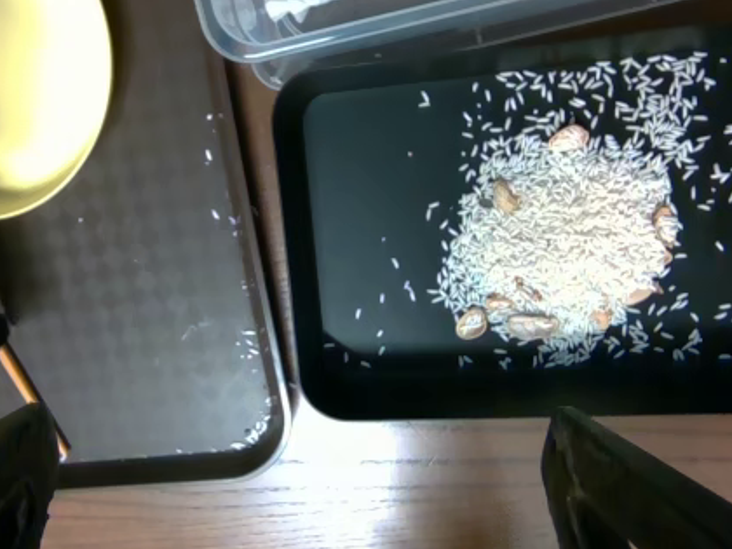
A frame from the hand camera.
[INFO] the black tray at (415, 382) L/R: Right
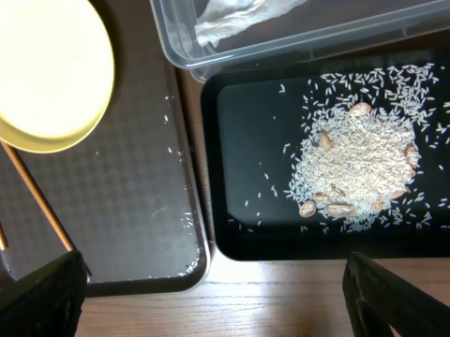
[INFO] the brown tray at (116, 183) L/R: Left
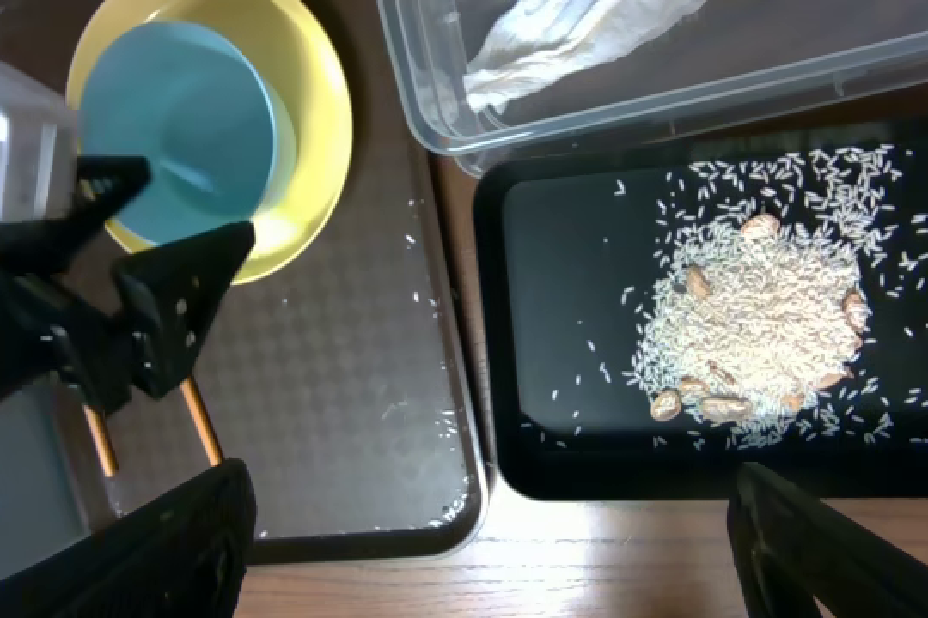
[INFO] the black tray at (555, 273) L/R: Right
